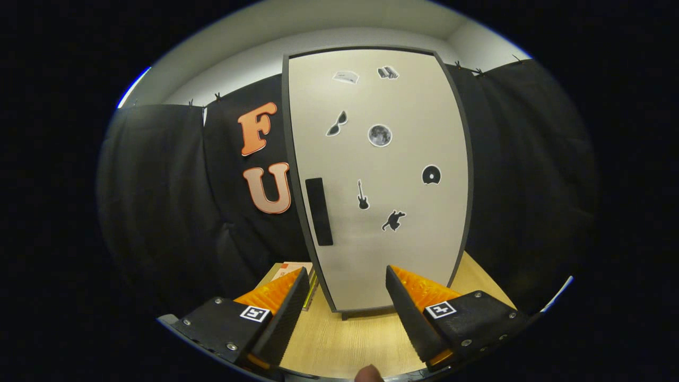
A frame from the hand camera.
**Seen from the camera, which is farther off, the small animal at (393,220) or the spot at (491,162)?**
the spot at (491,162)

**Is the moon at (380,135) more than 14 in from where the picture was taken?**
no

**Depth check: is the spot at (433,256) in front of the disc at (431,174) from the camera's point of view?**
no

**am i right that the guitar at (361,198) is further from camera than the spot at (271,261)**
no

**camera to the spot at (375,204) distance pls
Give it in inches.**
about 11.4 in

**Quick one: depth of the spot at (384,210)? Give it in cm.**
about 29.2 cm

